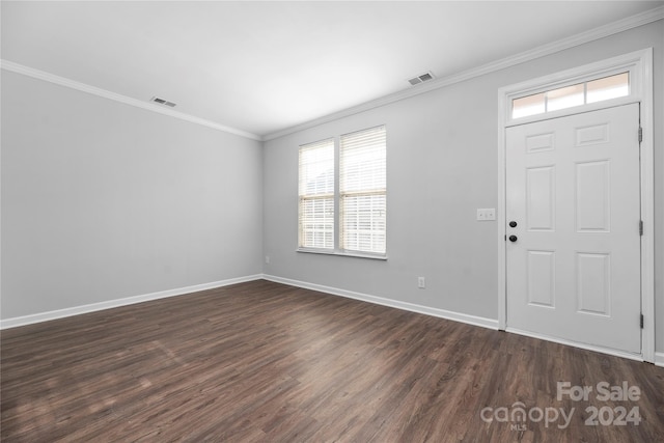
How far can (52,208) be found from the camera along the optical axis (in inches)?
127

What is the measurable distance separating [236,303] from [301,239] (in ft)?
5.25

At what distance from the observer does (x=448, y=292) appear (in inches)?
128

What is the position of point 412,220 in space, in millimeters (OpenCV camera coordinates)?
(1050, -14, 3576)

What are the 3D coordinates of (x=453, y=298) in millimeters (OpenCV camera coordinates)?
(1433, 902, 3219)

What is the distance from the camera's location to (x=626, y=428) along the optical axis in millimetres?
1535

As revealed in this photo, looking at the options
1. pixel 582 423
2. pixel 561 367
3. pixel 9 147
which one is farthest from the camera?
pixel 9 147

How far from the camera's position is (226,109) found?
424 cm

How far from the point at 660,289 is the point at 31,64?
21.1 ft

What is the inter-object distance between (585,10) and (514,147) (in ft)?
3.78

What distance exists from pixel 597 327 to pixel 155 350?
3.98 m

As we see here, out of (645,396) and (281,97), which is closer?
(645,396)

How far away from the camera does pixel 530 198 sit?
2787mm

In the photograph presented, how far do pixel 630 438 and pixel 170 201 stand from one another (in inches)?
204

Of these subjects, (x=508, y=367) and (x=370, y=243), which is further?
(x=370, y=243)

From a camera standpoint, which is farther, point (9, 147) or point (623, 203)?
point (9, 147)

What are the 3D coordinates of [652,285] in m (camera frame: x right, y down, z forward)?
(2.61, 0.52, 2.23)

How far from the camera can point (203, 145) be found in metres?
4.66

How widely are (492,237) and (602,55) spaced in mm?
1871

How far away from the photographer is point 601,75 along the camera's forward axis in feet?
8.15

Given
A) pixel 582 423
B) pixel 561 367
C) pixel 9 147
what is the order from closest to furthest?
1. pixel 582 423
2. pixel 561 367
3. pixel 9 147

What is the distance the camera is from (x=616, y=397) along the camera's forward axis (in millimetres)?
1794

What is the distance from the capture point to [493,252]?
2.97 m
